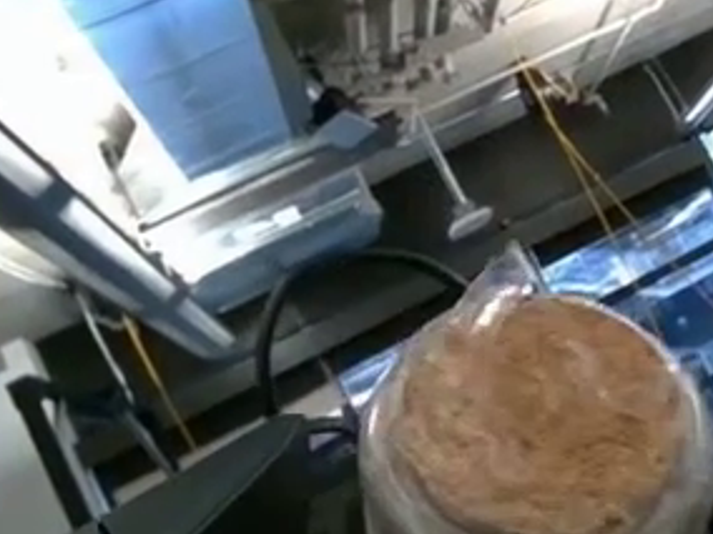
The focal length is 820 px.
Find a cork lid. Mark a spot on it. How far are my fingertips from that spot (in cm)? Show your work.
Where the fingertips would meet: pixel (554, 457), depth ≈ 10.9 cm
Cork lid: pixel (538, 432), depth ≈ 9.0 cm
Forward = object depth - fingertip depth = 9.0 - 10.9 = -1.9 cm
Right of the fingertips ≈ -0.4 cm
Down from the fingertips ≈ -0.6 cm
Total distance = √(forward² + right² + down²) = √((-1.9)² + (-0.4)² + (-0.6)²) = 2.0 cm
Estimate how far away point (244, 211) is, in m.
3.741
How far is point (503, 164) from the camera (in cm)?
504.0
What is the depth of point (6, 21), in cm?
228.7
